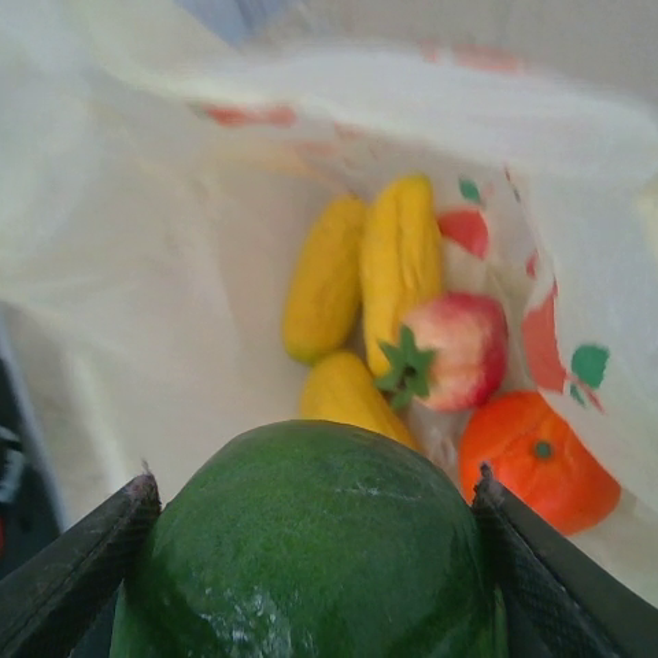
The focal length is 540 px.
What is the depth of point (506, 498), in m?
0.083
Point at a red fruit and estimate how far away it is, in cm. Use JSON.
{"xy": [447, 362], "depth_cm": 26.3}
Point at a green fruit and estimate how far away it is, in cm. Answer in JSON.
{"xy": [317, 540], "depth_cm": 7.3}
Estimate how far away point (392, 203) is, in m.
0.318
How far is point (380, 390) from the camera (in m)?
0.302
